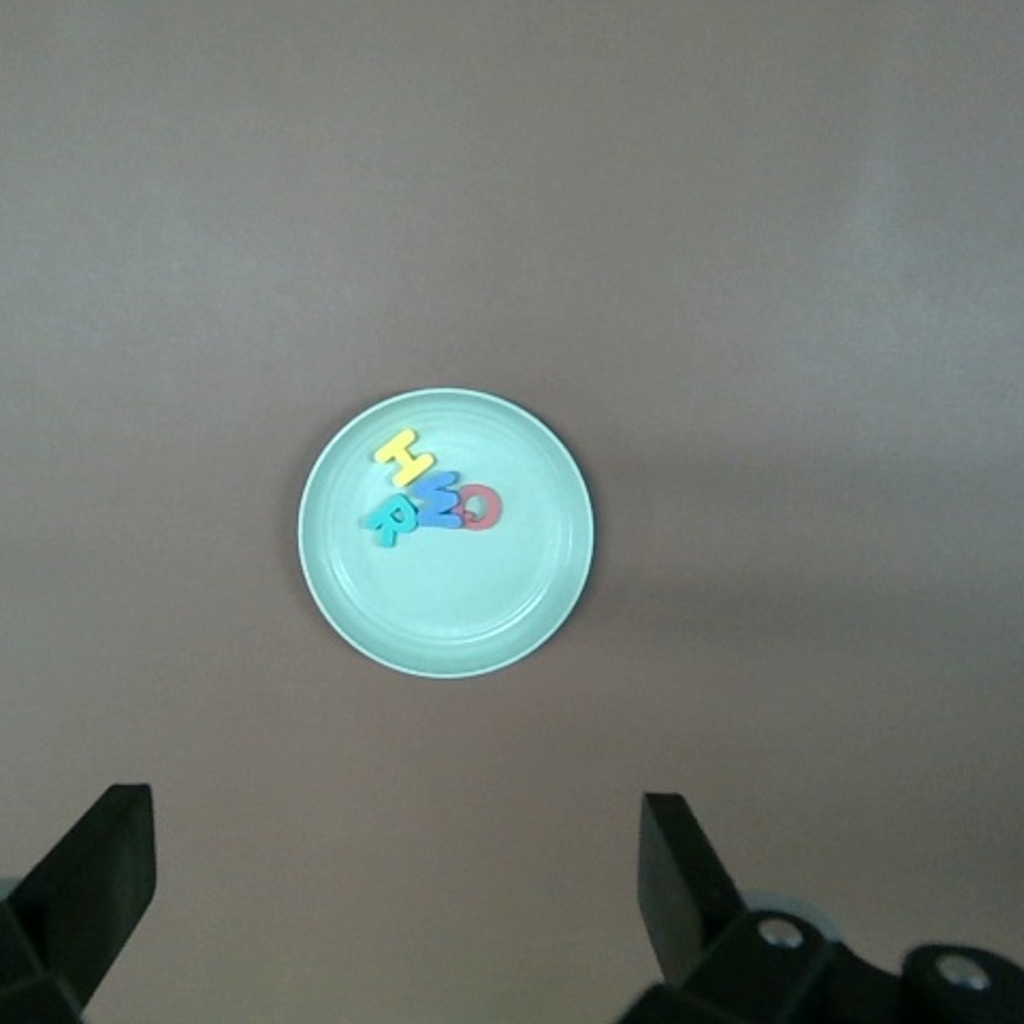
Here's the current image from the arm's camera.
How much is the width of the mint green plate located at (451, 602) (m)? Somewhere near 0.199 meters.
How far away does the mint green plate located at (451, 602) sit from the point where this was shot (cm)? About 58.8 centimeters.
